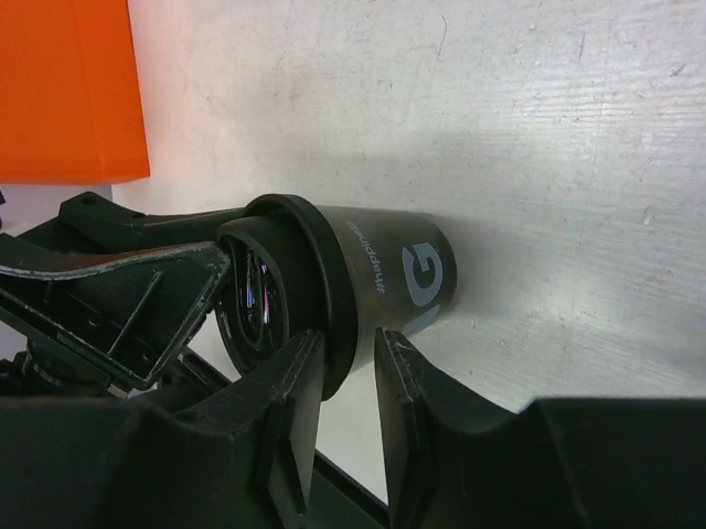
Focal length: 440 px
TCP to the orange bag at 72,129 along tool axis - 31.4 cm
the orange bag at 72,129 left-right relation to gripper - left
